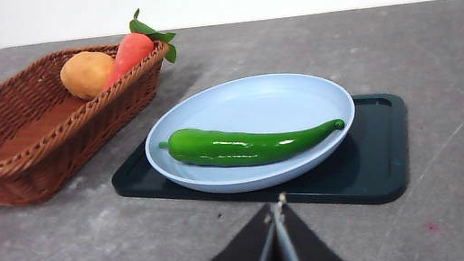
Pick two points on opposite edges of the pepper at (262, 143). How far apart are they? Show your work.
True size ≈ 13.7 cm
Opposite edges: (168, 150), (321, 140)
Apparent size = √((321 - 168)² + (150 - 140)²) = 153 px
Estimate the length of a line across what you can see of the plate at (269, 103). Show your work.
True size ≈ 18.8 cm
Opposite edges: (147, 159), (354, 108)
Apparent size = √((354 - 147)² + (159 - 108)²) = 213 px
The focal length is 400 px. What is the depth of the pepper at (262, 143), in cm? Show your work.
Distance = focal length × true size / apparent size = 400 × 13.7 / 153 = 35.8 cm
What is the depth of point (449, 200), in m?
0.295
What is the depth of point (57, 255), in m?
0.319
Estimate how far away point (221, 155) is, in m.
0.356
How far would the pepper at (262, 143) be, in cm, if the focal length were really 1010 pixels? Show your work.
Distance = focal length × true size / apparent size = 1010 × 13.7 / 153 = 90.4 cm
